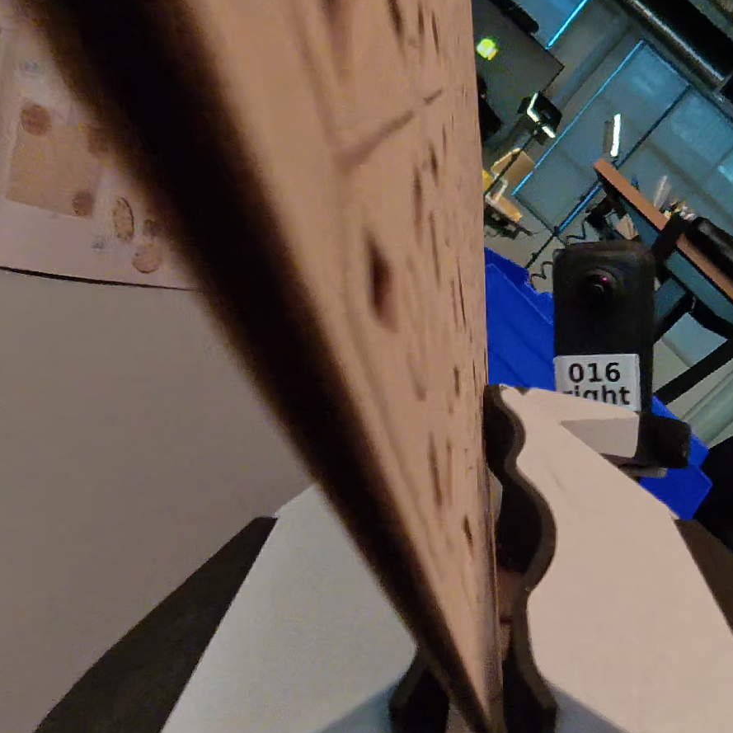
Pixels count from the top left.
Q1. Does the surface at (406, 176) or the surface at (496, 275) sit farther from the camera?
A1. the surface at (496, 275)

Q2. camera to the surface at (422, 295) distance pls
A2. 6.8 cm

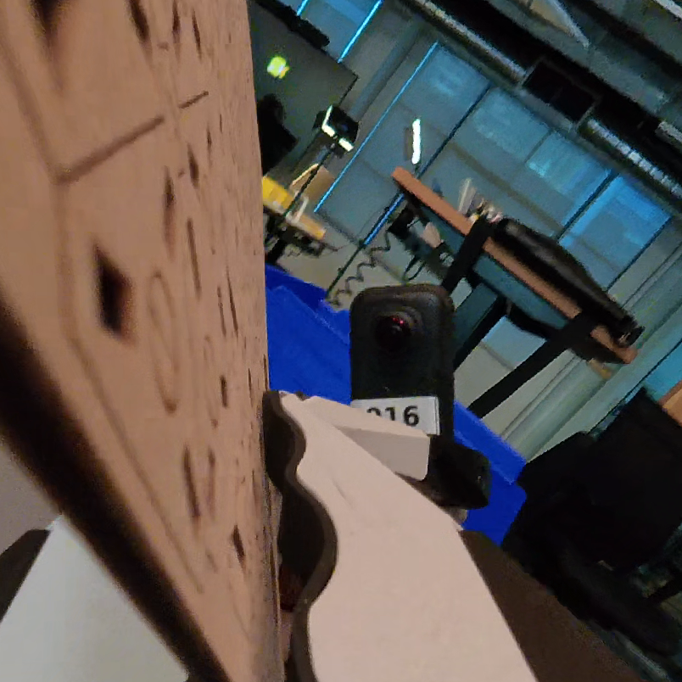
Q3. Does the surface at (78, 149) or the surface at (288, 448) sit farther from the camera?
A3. the surface at (288, 448)

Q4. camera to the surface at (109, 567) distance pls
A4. 4.7 cm

